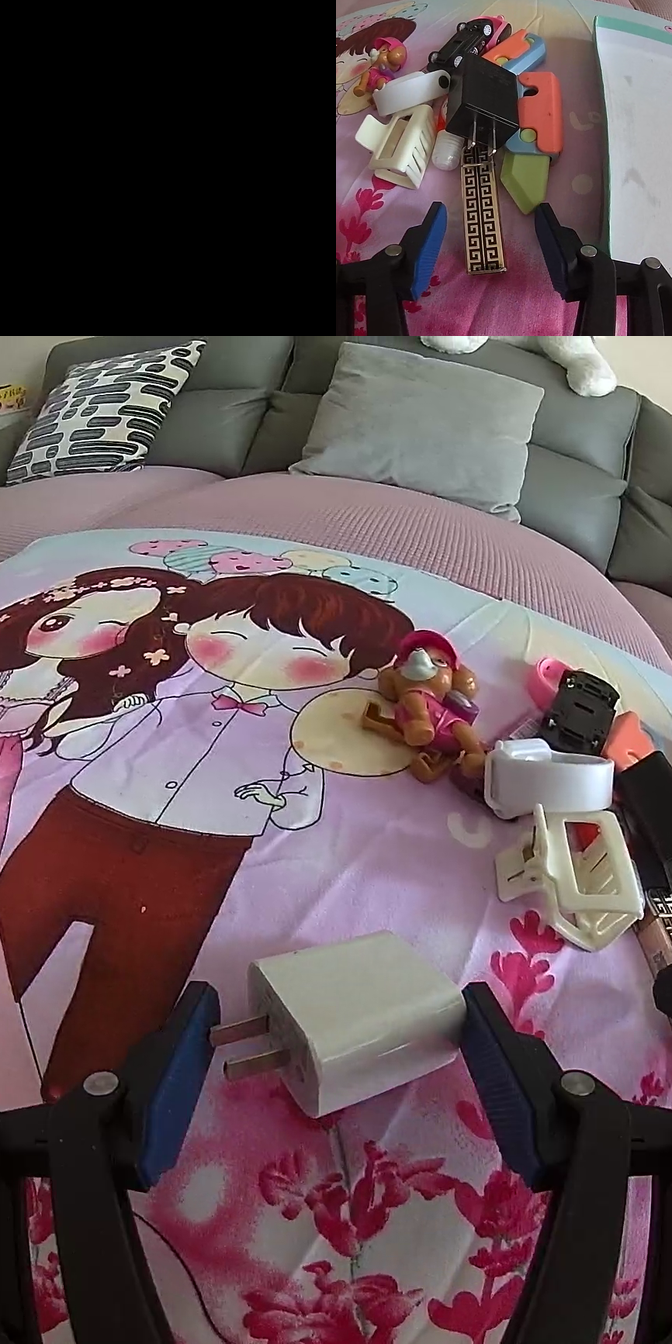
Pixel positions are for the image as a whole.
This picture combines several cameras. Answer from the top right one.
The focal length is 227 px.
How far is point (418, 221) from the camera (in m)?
0.13
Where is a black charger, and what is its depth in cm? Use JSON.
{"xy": [484, 95], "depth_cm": 12.6}
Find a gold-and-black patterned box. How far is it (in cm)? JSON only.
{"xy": [483, 205], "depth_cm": 12.2}
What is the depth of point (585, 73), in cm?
18.1
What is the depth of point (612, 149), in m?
0.14
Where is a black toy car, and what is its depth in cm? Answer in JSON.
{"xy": [466, 43], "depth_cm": 17.9}
